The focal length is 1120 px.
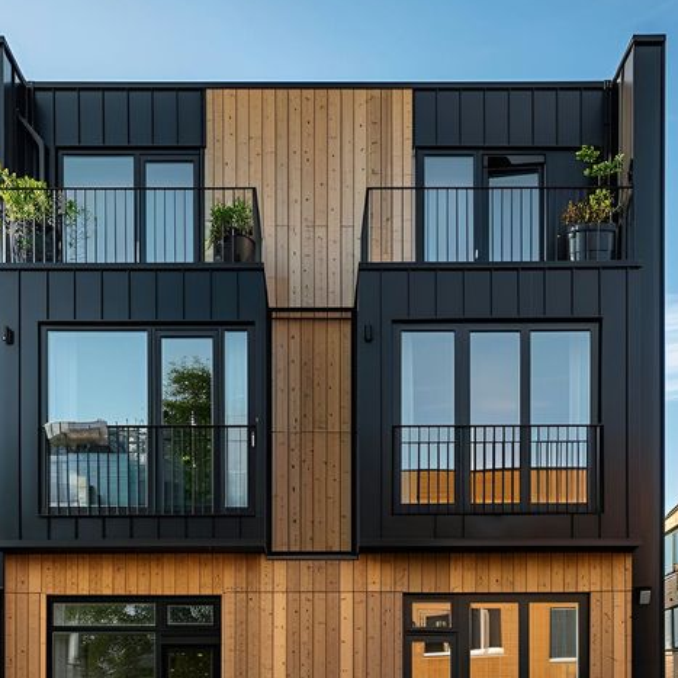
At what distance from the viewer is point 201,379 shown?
1208 centimetres

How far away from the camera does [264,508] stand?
38.5 feet

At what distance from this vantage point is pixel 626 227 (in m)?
12.7

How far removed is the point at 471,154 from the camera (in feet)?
44.6

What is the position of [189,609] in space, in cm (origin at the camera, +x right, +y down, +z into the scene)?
(-162, 292, 1194)

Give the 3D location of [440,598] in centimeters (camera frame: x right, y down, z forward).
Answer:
(110, 280, 1192)

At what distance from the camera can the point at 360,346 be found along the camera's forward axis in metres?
12.0

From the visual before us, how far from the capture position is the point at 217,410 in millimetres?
11997

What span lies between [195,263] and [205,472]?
88.3 inches

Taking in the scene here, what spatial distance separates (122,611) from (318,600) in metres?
2.12

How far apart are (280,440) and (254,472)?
0.80 metres

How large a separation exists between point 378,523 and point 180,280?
3347 mm

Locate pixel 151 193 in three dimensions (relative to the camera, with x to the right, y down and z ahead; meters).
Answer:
(-2.23, -1.72, 13.40)

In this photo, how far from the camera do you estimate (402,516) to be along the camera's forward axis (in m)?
11.7

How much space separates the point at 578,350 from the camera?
1213 centimetres

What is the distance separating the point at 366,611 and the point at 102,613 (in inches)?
112

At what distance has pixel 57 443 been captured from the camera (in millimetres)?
11849

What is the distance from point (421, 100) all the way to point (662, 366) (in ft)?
14.0
